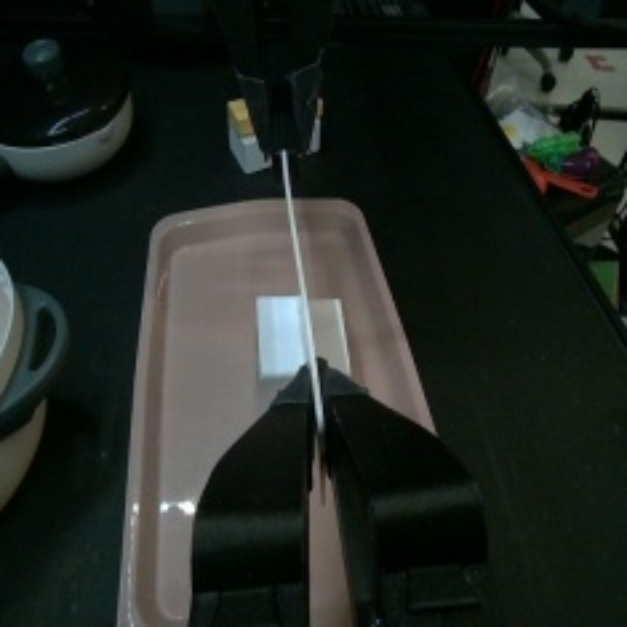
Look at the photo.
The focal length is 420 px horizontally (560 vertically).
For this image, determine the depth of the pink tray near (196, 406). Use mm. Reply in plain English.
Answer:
224 mm or so.
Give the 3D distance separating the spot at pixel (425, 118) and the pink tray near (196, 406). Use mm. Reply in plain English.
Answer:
That's roughly 322 mm.
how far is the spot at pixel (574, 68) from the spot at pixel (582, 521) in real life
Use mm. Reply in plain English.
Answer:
Around 3477 mm, point to point.
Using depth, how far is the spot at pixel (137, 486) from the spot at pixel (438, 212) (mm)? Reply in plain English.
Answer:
Around 264 mm, point to point.
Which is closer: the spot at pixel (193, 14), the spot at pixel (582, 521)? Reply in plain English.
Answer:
Pretty sure it's the spot at pixel (582, 521).
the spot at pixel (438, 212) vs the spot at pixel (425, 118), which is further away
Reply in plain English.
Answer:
My answer is the spot at pixel (425, 118).
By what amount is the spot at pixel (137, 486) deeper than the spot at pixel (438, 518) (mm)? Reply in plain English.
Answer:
It's 116 mm deeper.
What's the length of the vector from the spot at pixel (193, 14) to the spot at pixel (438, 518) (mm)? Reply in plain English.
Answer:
About 505 mm, straight-line.
